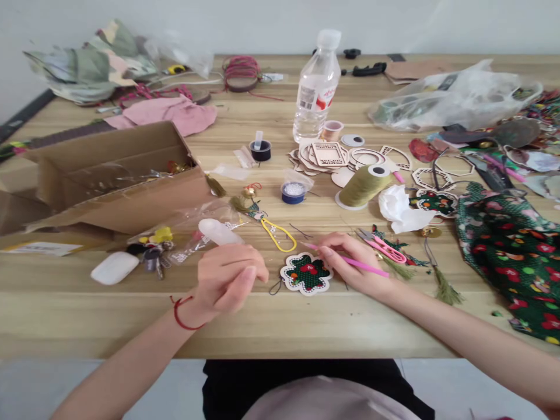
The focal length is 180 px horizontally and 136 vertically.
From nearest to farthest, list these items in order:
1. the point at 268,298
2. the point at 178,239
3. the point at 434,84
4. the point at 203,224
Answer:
the point at 203,224 < the point at 268,298 < the point at 178,239 < the point at 434,84

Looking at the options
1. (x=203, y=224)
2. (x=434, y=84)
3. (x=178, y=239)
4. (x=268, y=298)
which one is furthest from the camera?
(x=434, y=84)

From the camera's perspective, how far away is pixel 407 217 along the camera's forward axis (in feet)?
1.068

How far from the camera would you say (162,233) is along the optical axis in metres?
0.314

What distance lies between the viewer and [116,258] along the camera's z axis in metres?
0.284

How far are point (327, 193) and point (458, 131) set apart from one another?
42.2cm

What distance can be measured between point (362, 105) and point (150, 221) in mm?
661

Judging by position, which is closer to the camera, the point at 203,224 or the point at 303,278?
the point at 203,224

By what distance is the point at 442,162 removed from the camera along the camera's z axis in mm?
419

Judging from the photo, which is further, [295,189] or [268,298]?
[295,189]

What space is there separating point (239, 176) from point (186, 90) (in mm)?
403

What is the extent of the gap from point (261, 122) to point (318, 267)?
1.603 ft

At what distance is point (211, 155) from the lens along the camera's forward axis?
1.391 feet

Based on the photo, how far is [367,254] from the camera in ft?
0.751

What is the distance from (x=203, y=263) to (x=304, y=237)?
186 millimetres

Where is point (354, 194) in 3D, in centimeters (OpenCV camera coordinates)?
(12.5, -3.5, 30.8)

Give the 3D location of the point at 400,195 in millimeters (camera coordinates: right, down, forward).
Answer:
(213, -35, 323)

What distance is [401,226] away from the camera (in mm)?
321

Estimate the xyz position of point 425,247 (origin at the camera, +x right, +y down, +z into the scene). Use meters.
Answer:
(0.249, 0.084, 0.312)

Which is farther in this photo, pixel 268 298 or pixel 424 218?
pixel 424 218

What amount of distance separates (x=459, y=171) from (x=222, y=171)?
0.526 m

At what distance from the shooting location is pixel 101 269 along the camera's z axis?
274mm

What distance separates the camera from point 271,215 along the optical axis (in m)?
0.346
